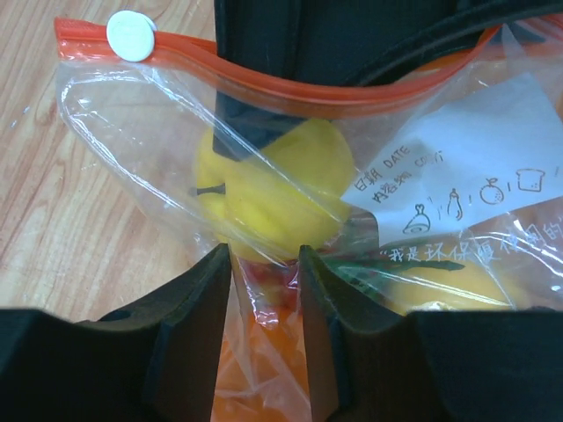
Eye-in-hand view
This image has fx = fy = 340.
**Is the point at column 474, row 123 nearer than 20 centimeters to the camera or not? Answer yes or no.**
Yes.

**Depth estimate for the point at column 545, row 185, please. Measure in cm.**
That's 14 centimeters.

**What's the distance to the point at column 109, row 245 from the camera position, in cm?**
About 20 centimeters.

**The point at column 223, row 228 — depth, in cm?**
Its depth is about 17 centimeters.

